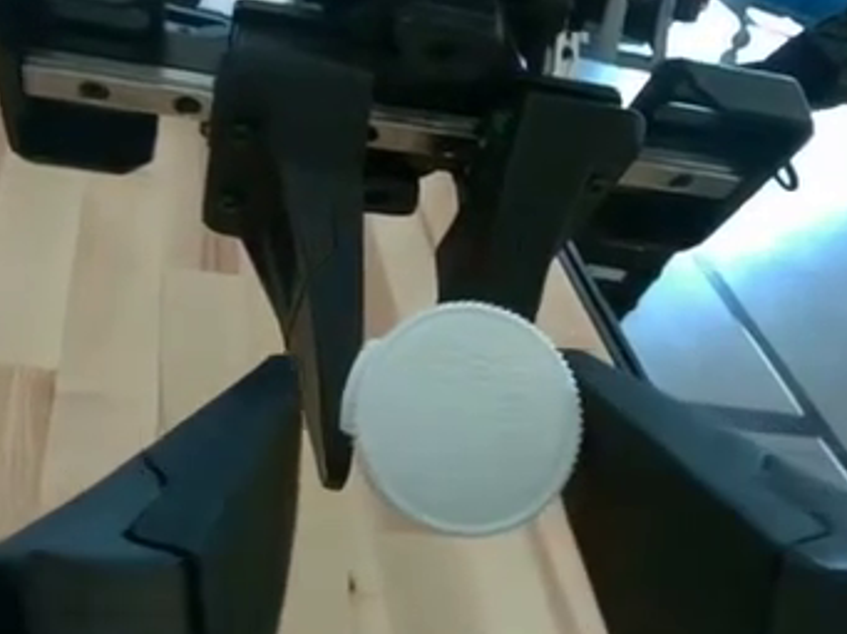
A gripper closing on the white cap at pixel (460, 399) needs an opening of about 1.0 inches.
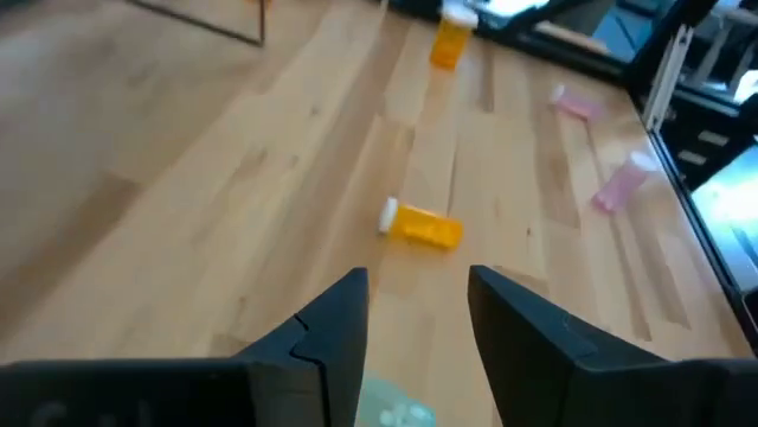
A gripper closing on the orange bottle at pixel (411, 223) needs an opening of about 0.9 inches.
